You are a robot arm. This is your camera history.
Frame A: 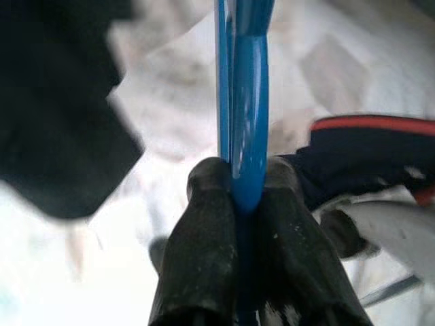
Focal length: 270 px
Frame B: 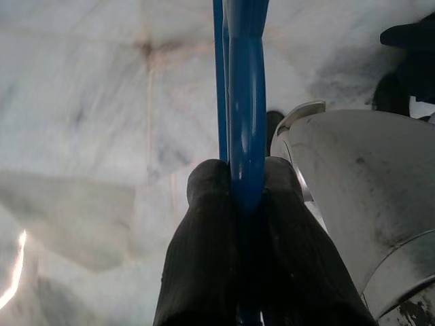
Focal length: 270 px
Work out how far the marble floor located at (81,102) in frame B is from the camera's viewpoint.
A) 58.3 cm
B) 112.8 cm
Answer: A
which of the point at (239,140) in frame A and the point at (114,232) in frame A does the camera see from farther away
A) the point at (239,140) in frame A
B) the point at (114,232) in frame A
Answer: B
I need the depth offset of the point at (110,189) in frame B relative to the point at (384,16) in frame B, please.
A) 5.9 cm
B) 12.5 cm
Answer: B
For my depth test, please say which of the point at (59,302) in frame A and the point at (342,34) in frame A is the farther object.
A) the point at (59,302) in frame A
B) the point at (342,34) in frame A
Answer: B
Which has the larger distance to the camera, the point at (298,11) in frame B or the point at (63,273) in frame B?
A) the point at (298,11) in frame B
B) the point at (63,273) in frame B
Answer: B
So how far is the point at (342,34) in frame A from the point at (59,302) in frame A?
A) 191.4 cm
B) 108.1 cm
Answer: B
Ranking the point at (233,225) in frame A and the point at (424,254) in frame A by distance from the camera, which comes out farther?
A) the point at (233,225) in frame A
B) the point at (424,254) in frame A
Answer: B
